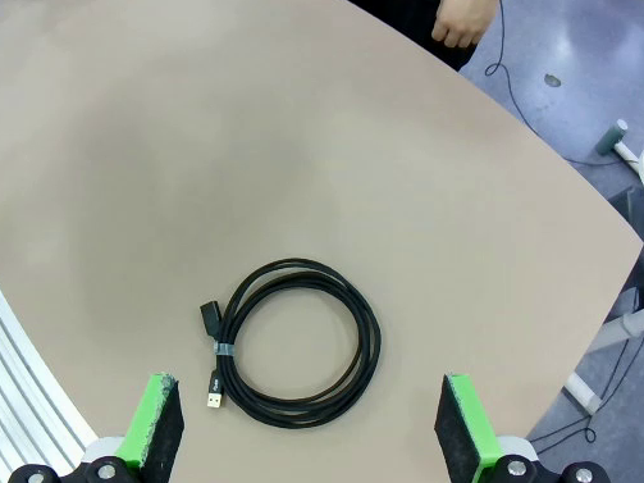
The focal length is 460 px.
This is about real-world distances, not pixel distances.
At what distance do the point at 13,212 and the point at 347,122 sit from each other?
1.358ft

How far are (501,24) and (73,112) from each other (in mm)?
1941

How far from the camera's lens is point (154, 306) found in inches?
17.20

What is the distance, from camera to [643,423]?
46.80 inches

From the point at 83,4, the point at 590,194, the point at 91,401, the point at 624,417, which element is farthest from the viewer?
the point at 624,417

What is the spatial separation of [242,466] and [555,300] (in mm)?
361

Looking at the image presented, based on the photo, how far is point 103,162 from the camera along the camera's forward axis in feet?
1.641

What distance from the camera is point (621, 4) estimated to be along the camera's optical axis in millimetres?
2068

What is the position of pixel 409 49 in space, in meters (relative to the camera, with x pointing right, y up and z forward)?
(0.119, 0.259, 0.587)

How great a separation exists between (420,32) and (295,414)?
697mm

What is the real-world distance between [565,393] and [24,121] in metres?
1.475

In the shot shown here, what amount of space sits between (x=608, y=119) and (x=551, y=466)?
1.398 meters

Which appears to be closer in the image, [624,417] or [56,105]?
[56,105]

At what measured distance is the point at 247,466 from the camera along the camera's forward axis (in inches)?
15.07

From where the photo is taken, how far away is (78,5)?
62.2 centimetres

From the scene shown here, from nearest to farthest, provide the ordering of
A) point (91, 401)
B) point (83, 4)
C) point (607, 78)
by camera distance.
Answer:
1. point (91, 401)
2. point (83, 4)
3. point (607, 78)

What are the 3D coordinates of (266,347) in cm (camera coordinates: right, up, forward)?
(-5.1, -9.9, 42.7)

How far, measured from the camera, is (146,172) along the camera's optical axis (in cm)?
49.6

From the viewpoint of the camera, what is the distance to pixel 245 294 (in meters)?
0.445

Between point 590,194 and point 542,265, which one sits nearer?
point 542,265

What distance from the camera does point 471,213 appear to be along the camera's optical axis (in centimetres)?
49.3

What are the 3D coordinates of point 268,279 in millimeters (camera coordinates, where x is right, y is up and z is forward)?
(-52, -37, 452)

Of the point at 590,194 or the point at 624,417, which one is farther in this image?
the point at 624,417
